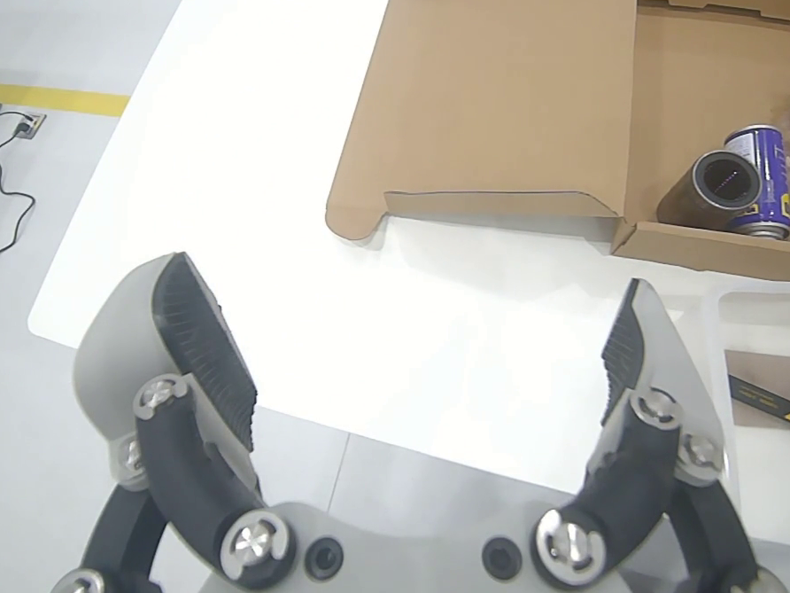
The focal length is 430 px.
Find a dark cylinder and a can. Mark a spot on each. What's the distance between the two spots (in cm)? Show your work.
Dark cylinder: at (718, 186), depth ≈ 32.6 cm
Can: at (762, 144), depth ≈ 34.0 cm
Difference across the image ≈ 6.4 cm
Depth difference = 34.0 - 32.6 = 1.4 cm
Distance = sqrt(difference across the image^2 + depth difference^2) = sqrt(6.4^2 + 1.4^2) = 6.6 cm
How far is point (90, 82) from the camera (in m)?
1.649
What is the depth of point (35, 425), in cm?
121.9
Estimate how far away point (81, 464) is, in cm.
116.7
